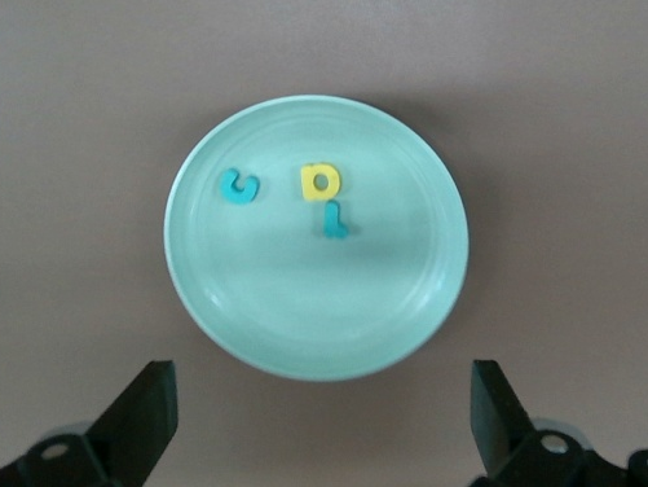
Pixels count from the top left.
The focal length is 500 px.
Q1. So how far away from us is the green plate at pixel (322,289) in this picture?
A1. 0.348 meters

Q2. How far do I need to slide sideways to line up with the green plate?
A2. 0.014 meters left

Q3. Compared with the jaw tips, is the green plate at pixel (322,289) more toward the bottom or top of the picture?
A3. top

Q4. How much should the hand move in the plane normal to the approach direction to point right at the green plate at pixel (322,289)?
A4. 0.014 meters left and 0.028 meters down

